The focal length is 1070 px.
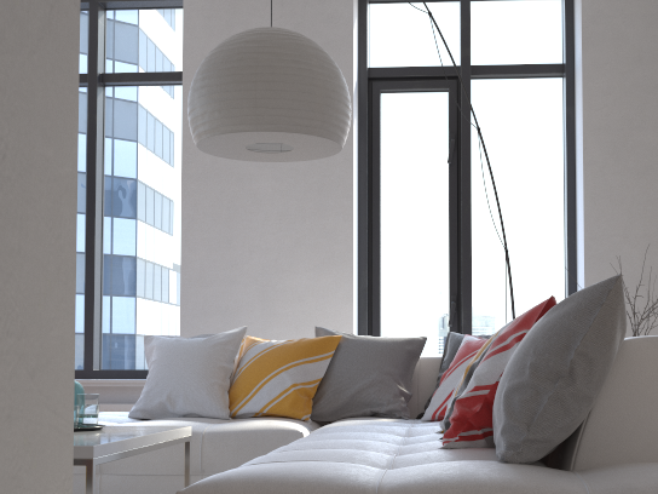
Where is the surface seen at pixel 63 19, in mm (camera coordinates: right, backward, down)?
(-87, -361, -74)

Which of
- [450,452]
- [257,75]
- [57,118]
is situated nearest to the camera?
[57,118]

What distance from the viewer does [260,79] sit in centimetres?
371

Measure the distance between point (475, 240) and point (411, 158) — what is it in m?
0.64

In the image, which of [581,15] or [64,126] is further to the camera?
[581,15]

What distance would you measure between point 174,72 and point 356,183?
1385 millimetres

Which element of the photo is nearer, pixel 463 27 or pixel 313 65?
pixel 313 65

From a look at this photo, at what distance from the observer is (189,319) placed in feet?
20.3

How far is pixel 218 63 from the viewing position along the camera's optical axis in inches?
149

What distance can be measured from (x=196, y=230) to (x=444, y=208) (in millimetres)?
1513

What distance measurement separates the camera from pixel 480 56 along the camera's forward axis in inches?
262

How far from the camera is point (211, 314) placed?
243 inches

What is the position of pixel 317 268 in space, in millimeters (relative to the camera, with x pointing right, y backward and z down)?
(-64, -6139, 123)

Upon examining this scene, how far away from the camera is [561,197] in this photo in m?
6.50

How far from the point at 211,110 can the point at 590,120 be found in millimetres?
2985

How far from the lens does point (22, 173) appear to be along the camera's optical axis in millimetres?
324

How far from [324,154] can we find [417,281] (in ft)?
8.42

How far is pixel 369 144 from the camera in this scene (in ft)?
21.8

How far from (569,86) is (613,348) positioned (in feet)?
14.1

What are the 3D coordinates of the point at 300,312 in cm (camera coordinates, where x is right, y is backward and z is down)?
(-16, -612, 38)

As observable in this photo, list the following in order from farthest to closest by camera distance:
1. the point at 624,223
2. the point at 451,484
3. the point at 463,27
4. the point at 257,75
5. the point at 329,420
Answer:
the point at 463,27, the point at 624,223, the point at 329,420, the point at 257,75, the point at 451,484

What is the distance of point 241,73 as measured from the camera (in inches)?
147
